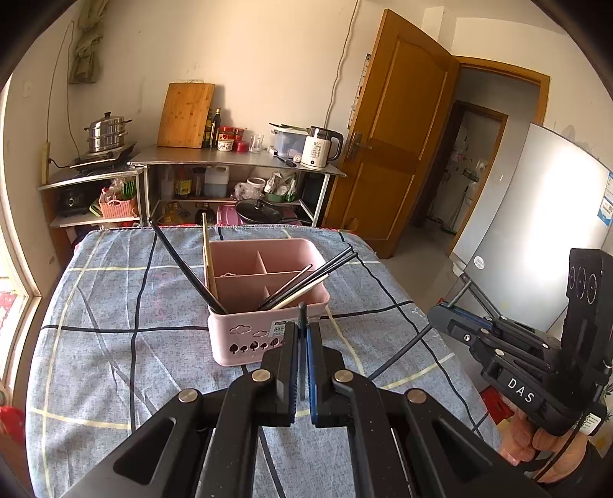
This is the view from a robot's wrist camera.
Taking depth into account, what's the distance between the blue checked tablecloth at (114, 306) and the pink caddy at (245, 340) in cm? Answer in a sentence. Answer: The direct distance between the blue checked tablecloth at (114, 306) and the pink caddy at (245, 340) works out to 24.8 centimeters.
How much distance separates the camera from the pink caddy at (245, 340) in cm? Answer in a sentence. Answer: From where the picture was taken, the pink caddy at (245, 340) is about 27.9 centimeters away.
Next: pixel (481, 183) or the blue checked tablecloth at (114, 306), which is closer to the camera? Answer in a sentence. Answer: Comparing how far pixel (481, 183) and the blue checked tablecloth at (114, 306) are from the camera, the nearer is the blue checked tablecloth at (114, 306).
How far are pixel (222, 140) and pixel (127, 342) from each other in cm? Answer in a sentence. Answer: A string stretched from pixel (222, 140) to pixel (127, 342) would measure 134.9 centimeters.
